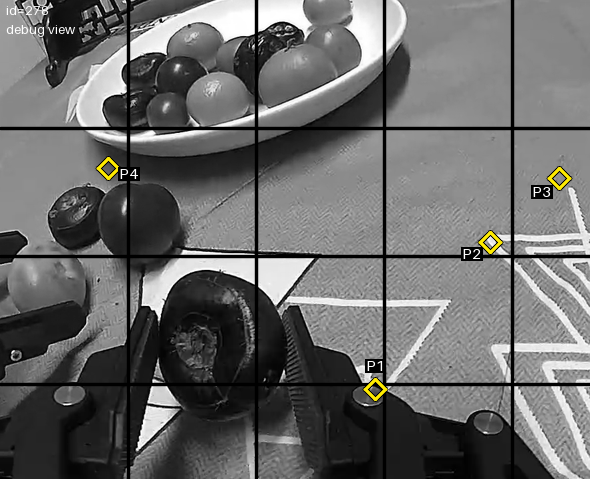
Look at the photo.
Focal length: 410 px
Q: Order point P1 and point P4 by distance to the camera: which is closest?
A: point P1
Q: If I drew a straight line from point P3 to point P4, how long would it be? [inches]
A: 10.9 inches
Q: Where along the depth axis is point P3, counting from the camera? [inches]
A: 6.9 inches
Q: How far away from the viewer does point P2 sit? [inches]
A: 6.4 inches
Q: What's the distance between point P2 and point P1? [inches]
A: 4.3 inches
